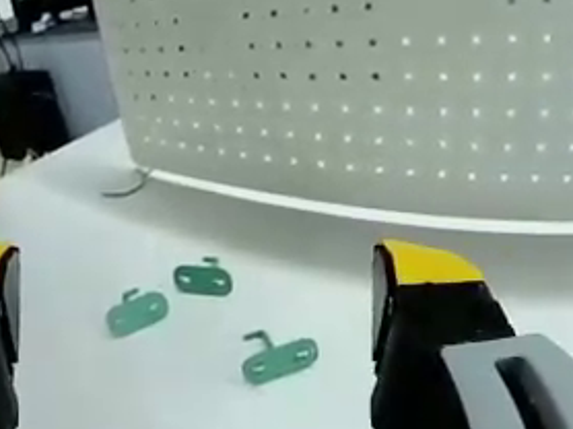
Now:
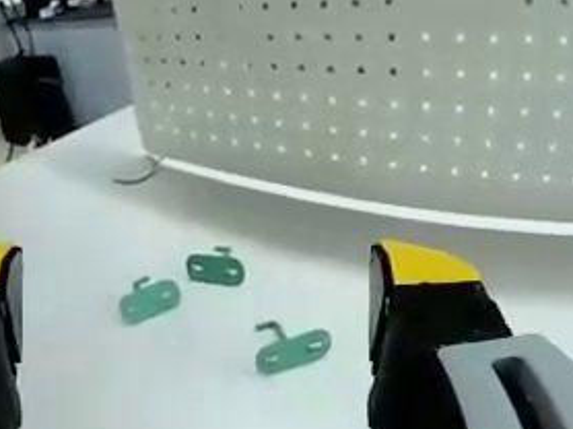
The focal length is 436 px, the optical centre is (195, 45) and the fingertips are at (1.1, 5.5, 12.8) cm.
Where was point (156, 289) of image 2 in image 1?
[144, 301]
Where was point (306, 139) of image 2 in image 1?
[290, 147]
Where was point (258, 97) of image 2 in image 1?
[242, 107]
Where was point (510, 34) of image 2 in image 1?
[493, 34]
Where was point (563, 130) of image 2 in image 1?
[551, 129]
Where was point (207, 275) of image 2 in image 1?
[194, 286]
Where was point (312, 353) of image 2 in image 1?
[299, 362]
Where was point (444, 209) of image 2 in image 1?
[431, 212]
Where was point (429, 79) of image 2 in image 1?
[412, 83]
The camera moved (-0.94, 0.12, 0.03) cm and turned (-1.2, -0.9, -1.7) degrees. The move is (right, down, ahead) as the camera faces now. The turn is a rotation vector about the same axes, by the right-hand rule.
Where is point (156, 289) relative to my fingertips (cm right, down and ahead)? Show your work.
In image 1: (144, 301)
Lens distortion: too large to triangulate
Depth ≈ 26.0 cm
Right of the camera ≈ -2.6 cm
Down from the camera ≈ 16.4 cm
Offset = (right, down, depth) - fingertips = (-2.6, 16.4, 26.0) - (1.1, 5.5, 12.8) = (-3.7, 10.9, 13.2) cm
Between the fingers? no
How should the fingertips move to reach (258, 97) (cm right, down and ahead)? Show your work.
In image 1: (242, 107)
Lens distortion: too large to triangulate
Depth ≈ 38.0 cm
Right of the camera = (x - centre x) * depth / focal length = (258 - 195) * 38.0 / 436 = 5.5 cm
Down from the camera = (y - centre y) * depth / focal length = (97 - 45) * 38.0 / 436 = 4.5 cm
Offset = (right, down, depth) - fingertips = (5.5, 4.5, 38.0) - (1.1, 5.5, 12.8) = (4.4, -1.0, 25.2) cm
Between the fingers? no
